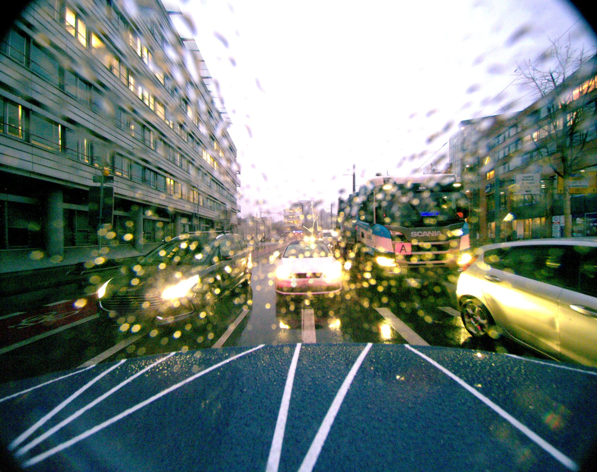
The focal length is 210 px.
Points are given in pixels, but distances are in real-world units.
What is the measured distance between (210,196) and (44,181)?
21.6 meters

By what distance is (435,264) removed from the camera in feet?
16.4

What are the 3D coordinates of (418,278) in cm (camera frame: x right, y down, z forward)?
(288, 96, 506)

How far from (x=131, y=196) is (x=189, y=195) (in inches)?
362

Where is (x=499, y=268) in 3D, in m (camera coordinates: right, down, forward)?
(2.63, 0.40, 2.76)

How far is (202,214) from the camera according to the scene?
91.0 ft

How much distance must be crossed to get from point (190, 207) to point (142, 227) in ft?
25.7

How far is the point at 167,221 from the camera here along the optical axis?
70.3 ft

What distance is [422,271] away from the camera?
504 cm

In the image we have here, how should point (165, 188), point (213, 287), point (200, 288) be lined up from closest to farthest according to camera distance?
point (200, 288)
point (213, 287)
point (165, 188)

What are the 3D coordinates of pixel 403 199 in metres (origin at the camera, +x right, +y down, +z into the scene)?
(3.36, -1.26, 6.78)

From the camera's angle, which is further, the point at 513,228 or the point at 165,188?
the point at 513,228

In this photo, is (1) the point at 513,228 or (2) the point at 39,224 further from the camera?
(1) the point at 513,228

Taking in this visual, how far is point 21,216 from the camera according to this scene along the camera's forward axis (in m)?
10.1

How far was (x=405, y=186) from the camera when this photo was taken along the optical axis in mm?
5186

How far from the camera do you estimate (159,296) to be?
3329mm

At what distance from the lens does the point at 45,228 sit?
10451 mm

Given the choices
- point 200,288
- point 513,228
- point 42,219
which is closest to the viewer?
point 200,288

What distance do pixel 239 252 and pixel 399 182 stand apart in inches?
192

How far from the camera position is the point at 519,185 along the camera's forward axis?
65.6ft

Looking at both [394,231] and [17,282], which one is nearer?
[394,231]

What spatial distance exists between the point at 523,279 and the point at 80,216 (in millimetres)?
19371

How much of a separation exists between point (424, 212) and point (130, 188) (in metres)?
18.3
